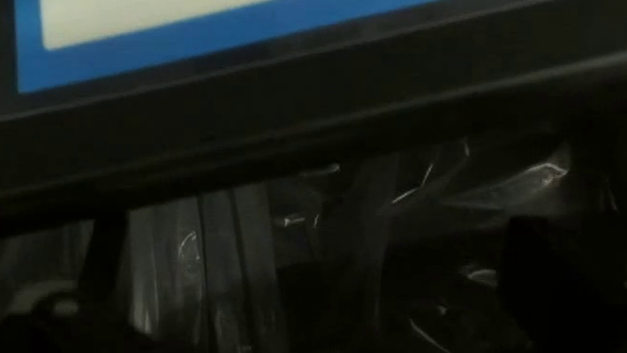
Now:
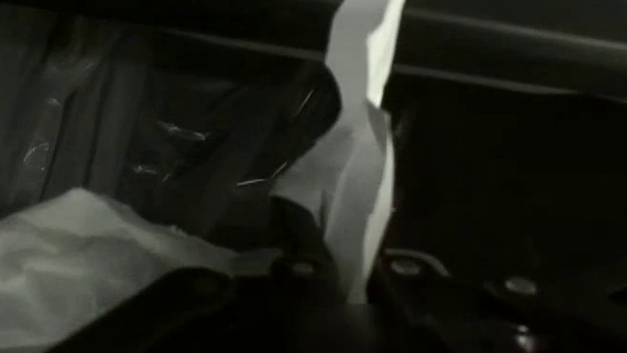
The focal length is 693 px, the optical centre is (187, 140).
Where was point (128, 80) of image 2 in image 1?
hidden
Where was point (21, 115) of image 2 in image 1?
[160, 215]
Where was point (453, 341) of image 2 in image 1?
on the gripper
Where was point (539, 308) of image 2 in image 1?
on the gripper
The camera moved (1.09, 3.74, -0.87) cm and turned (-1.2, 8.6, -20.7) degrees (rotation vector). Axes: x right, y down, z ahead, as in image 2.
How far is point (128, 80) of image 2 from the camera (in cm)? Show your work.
Same point in image 1: hidden, so can't triangulate
Depth by eye ≈ 56.1 cm
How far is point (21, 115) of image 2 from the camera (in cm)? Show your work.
Same point in image 1: (160, 215)
Lens distortion: small
Corrected for the turn = (160, 215) rotated by (1.2, -8.6, 20.7) degrees = (34, 168)
Parallax in y = 168 - 115 = 53 px
Pixels from centre = 168 - 140 = 28 px
Depth = (focal length * move down - pixels from centre * move ahead) / parallax = (693 * 3.74 - 28 * (-0.87)) / 53 = (2591.82 - (-24.36)) / 53 = 2616.18 / 53 = 49.4 cm
